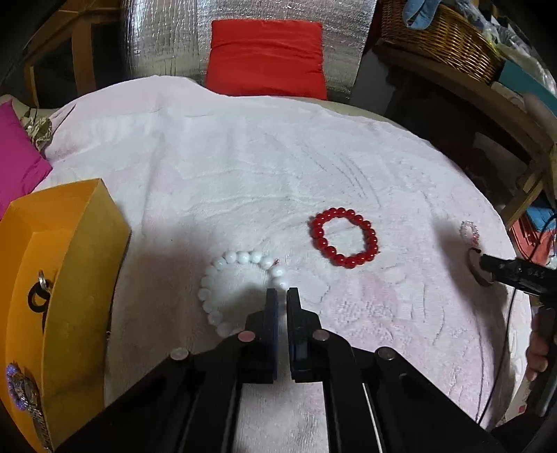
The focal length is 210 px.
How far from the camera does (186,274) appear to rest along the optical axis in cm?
14.3

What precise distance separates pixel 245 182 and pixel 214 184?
0.03 meters

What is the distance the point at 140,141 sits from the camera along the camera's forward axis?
0.882 ft

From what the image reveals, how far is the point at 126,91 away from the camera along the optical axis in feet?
1.05

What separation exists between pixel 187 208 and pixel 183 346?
117 millimetres

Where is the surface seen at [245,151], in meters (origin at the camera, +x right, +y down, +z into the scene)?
(-0.040, -0.109, 0.248)

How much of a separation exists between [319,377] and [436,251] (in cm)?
20.5

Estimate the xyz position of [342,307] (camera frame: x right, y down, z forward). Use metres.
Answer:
(0.046, 0.048, 0.142)

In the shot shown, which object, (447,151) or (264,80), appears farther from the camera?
(447,151)

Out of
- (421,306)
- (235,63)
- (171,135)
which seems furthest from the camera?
(235,63)

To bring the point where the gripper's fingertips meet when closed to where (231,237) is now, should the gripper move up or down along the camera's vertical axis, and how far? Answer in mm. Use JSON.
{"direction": "up", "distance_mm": 37}

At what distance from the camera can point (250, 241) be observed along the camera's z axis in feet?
0.54

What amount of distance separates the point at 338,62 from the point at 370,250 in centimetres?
89.5

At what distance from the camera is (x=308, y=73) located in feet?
1.77

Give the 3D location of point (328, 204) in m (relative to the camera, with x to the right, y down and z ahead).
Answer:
(0.049, -0.034, 0.202)

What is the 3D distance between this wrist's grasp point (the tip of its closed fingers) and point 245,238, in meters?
0.06

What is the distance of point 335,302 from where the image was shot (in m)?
0.14

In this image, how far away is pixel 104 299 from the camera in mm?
112

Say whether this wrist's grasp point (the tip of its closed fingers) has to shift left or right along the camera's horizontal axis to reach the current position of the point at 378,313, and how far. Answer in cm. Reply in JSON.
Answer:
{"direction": "right", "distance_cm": 7.6}

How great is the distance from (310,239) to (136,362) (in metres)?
0.16

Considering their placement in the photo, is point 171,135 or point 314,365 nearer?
point 314,365

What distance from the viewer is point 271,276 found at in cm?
15.0

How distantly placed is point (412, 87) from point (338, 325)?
3.539 feet

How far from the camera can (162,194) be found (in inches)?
7.35

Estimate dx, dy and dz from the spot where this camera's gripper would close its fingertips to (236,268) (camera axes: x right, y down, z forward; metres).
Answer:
(-0.029, -0.014, 0.020)

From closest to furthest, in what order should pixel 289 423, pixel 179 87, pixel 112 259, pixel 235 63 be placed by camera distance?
1. pixel 289 423
2. pixel 112 259
3. pixel 179 87
4. pixel 235 63
